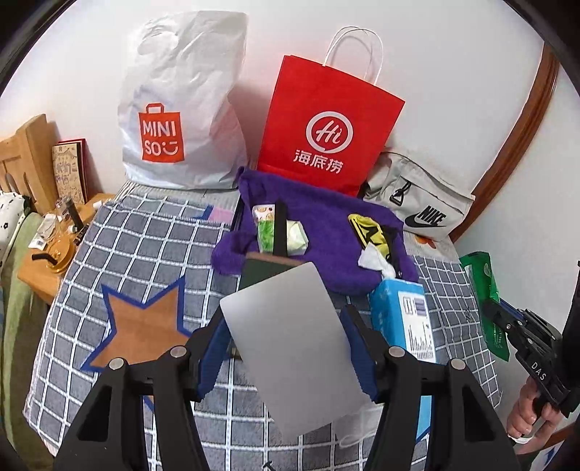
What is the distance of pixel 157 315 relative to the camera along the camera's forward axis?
24.3 cm

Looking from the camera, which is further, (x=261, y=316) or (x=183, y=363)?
(x=261, y=316)

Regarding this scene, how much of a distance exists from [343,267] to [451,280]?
1.162 ft

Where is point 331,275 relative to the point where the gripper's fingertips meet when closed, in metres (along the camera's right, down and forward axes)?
(0.065, -0.001, 0.187)

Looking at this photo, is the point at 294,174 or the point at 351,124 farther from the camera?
the point at 294,174

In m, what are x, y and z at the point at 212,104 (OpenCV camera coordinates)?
(-0.102, -0.205, 0.248)

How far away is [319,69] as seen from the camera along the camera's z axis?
264 millimetres

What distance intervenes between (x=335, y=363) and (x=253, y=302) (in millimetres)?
50

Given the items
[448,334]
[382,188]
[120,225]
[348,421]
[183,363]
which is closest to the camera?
[183,363]

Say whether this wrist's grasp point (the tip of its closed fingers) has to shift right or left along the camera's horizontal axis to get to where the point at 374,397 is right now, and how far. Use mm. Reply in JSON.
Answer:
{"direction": "right", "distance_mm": 29}

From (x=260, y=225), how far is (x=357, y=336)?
0.277m

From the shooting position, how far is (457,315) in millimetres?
383

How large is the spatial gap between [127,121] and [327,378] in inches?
17.11

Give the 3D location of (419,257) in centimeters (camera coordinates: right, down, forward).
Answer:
(31.5, 1.2, 46.1)

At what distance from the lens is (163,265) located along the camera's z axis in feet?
0.949

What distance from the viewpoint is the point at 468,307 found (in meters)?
0.415

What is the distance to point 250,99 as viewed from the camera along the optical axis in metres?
0.397

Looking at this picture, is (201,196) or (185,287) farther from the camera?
(201,196)

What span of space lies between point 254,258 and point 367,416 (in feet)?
0.875

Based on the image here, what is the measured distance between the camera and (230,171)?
38.6 centimetres

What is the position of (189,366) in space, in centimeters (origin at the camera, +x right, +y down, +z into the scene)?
(-3.4, 4.0, 6.6)

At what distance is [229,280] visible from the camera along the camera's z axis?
0.305 meters

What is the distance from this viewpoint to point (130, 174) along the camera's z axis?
349 mm

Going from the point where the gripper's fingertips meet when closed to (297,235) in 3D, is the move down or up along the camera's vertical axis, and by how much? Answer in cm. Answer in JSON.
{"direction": "up", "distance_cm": 6.1}

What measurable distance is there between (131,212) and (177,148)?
0.137 meters

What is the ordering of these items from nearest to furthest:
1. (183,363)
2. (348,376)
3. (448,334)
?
(183,363) → (348,376) → (448,334)

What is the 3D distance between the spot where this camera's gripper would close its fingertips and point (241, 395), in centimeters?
16.6
